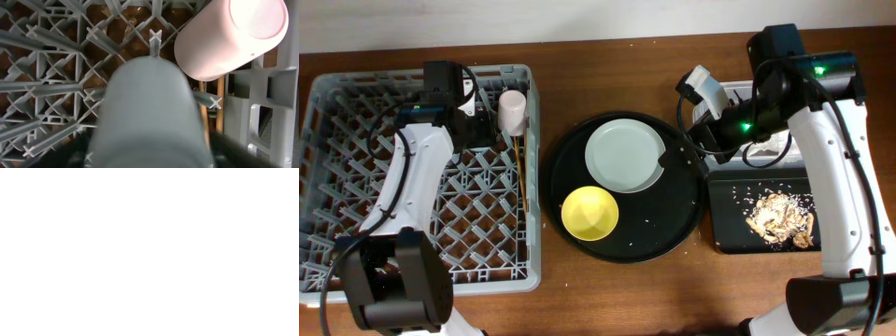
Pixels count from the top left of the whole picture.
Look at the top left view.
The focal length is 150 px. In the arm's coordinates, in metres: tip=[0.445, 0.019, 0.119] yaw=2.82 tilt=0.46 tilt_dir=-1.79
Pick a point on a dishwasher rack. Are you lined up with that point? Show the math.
Dishwasher rack: pixel (47, 70)
Where the gripper would land: (153, 108)
Offset right in the picture: about -0.153 m
Offset up in the picture: about 0.053 m
Picture right, in the arm's axes = (cos(yaw), sin(yaw)) = (cos(2.82), sin(2.82)) = (-0.949, 0.316)
Picture up, in the arm's axes = (-sin(yaw), cos(yaw)) = (-0.316, -0.949)
Move = offset right * picture right + offset up * picture up = -0.153 * (-0.949, 0.316) + 0.053 * (-0.316, -0.949) = (0.128, -0.099) m
New position = tip + move = (0.445, 0.019) + (0.128, -0.099) = (0.573, -0.080) m
Distance to move = sqrt(0.128^2 + (-0.099)^2) = 0.162 m
Lined up (within 0.02 m)? 0.162 >= 0.02, so no
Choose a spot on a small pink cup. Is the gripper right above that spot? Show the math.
Small pink cup: pixel (233, 37)
Where the gripper would land: (153, 108)
Offset right in the picture: about 0.060 m
Offset up in the picture: about 0.069 m
Picture right, in the arm's axes = (cos(yaw), sin(yaw)) = (cos(2.82), sin(2.82)) = (-0.949, 0.316)
Picture up, in the arm's axes = (-sin(yaw), cos(yaw)) = (-0.316, -0.949)
Move = offset right * picture right + offset up * picture up = 0.060 * (-0.949, 0.316) + 0.069 * (-0.316, -0.949) = (-0.079, -0.047) m
New position = tip + move = (0.445, 0.019) + (-0.079, -0.047) = (0.366, -0.028) m
Distance to move = sqrt((-0.079)^2 + (-0.047)^2) = 0.092 m
Lined up (within 0.02 m)? 0.092 >= 0.02, so no
